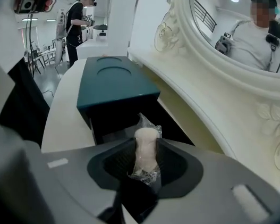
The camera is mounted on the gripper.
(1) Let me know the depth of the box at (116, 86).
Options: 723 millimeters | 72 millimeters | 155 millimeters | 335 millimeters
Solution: 155 millimeters
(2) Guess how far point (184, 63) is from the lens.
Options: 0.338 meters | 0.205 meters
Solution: 0.205 meters
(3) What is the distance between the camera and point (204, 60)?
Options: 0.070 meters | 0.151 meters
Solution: 0.151 meters
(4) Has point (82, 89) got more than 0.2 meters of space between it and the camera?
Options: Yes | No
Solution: No
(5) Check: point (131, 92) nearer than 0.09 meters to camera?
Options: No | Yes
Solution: No
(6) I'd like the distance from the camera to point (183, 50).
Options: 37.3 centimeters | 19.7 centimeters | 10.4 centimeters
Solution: 19.7 centimeters
